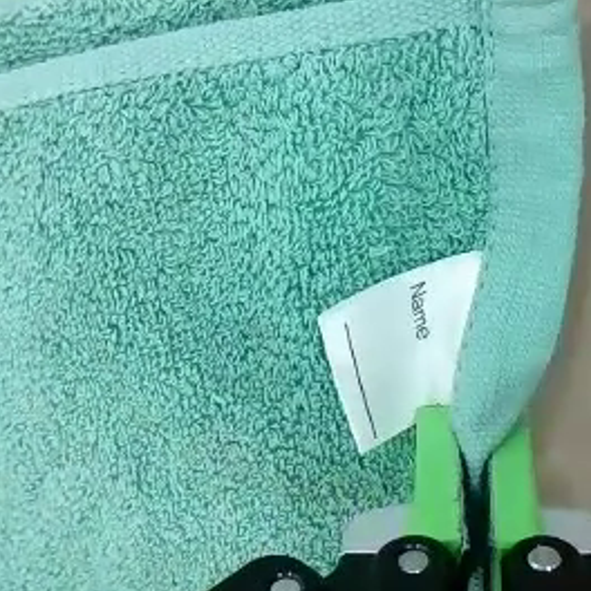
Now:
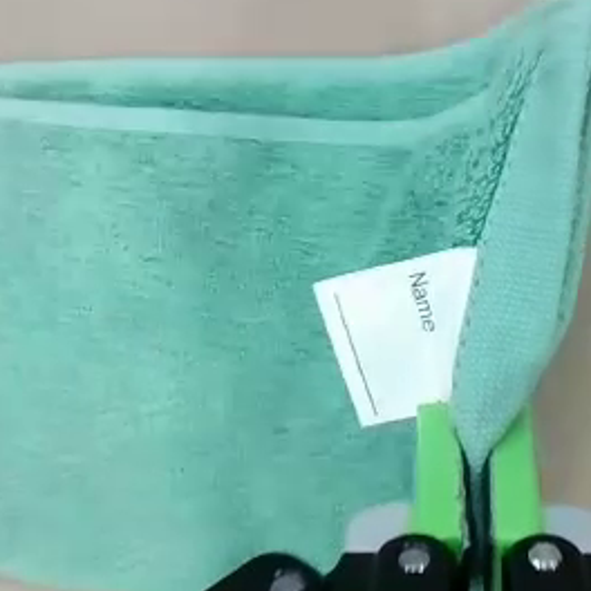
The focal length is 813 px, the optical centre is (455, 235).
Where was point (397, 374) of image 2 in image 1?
moved
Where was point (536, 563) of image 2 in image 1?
on the gripper
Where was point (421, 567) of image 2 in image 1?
on the gripper
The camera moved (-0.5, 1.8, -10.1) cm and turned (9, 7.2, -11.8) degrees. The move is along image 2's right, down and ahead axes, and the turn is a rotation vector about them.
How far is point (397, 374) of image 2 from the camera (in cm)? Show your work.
In image 1: it moved, so can't triangulate
Estimated depth: about 13.9 cm
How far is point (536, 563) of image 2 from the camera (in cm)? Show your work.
In image 1: it moves with the camera, so can't triangulate
Estimated depth: about 10.1 cm
